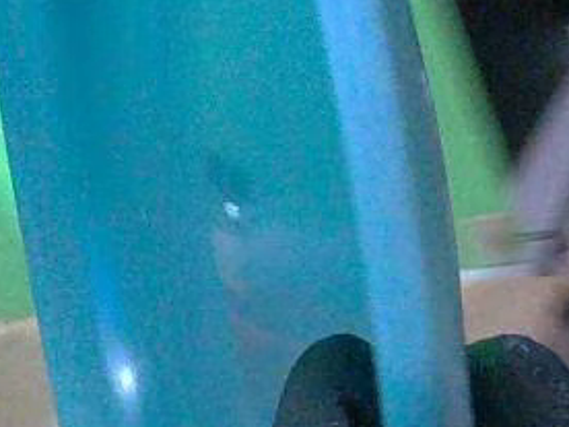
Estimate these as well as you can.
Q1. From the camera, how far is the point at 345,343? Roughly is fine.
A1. 8 centimeters

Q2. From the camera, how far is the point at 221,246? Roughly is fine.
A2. 15 centimeters

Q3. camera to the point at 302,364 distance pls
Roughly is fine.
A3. 8 centimeters

